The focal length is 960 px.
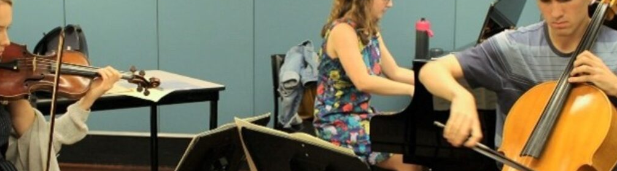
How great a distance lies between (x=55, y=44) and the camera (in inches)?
168

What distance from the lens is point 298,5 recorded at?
512cm

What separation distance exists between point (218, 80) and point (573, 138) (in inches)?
132

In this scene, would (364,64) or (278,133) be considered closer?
(278,133)

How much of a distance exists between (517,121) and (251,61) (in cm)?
311

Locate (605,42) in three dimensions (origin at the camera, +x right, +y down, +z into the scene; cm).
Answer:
(72, -10, 232)

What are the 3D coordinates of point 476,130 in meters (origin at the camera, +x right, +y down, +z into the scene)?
(0.38, 0.10, 2.17)

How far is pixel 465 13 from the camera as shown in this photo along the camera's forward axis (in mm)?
5033

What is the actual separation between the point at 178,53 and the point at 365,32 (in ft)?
5.80

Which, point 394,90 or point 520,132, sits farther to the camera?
point 394,90

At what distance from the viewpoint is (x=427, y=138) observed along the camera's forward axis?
315cm

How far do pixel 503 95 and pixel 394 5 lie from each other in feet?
8.44

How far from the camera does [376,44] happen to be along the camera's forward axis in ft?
12.5

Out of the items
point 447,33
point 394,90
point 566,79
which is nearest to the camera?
point 566,79

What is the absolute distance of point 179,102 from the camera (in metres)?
3.87

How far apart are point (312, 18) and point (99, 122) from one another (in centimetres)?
132

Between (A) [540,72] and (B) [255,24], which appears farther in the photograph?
(B) [255,24]

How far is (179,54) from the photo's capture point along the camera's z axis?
17.2 ft

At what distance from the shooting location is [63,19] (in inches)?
203

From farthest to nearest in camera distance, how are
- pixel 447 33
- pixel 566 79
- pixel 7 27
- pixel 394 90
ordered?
pixel 447 33, pixel 394 90, pixel 7 27, pixel 566 79

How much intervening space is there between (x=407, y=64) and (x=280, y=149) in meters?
2.64

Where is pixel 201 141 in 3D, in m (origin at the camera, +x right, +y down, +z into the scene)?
(-0.28, 0.15, 2.49)

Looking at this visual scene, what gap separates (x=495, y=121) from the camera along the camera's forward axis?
119 inches
